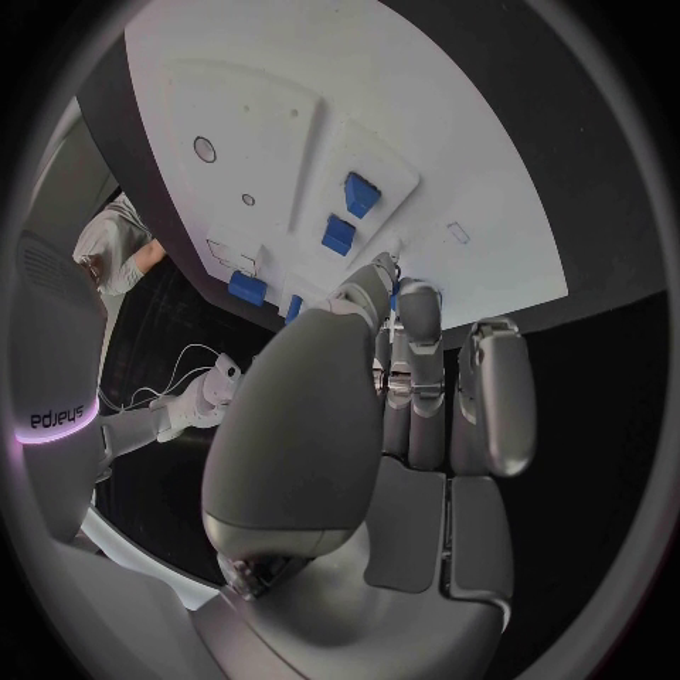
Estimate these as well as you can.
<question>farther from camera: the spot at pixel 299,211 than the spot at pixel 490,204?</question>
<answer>Yes.</answer>
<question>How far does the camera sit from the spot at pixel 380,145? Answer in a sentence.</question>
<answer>From the viewpoint of this photo, the spot at pixel 380,145 is 0.085 metres away.</answer>
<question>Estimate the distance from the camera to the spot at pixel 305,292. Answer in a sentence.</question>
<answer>The estimated depth of the spot at pixel 305,292 from the camera is 0.262 metres.</answer>
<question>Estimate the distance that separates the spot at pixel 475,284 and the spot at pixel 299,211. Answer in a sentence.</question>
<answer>The distance from the spot at pixel 475,284 to the spot at pixel 299,211 is 0.168 metres.</answer>
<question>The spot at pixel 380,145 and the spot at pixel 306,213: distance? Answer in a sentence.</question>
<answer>The distance separating the spot at pixel 380,145 and the spot at pixel 306,213 is roughly 0.079 metres.</answer>
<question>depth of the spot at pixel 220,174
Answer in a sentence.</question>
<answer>From the viewpoint of this photo, the spot at pixel 220,174 is 0.117 metres away.</answer>
